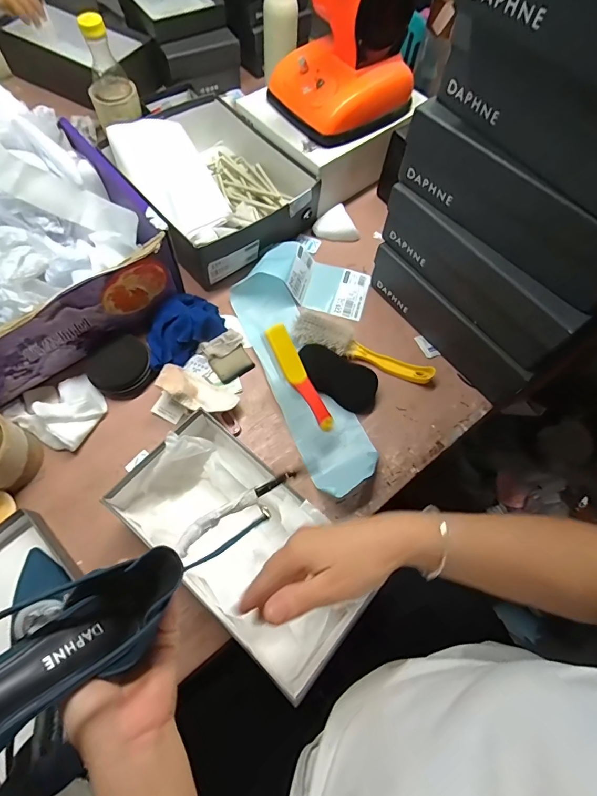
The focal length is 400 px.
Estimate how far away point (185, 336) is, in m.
0.605
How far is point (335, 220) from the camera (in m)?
0.722
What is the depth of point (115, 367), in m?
0.580
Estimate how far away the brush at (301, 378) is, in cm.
54.5
